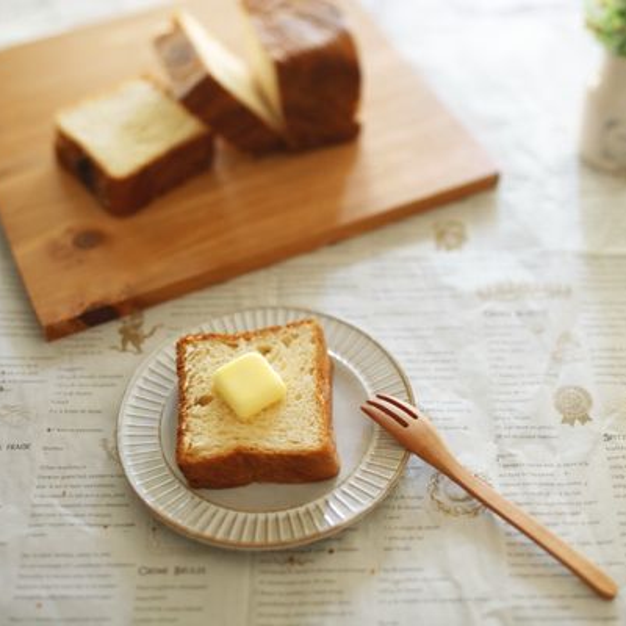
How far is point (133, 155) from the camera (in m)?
0.70
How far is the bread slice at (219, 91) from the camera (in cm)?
70.9
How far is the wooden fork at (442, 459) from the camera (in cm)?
54.5
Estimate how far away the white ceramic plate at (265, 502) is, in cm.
54.4
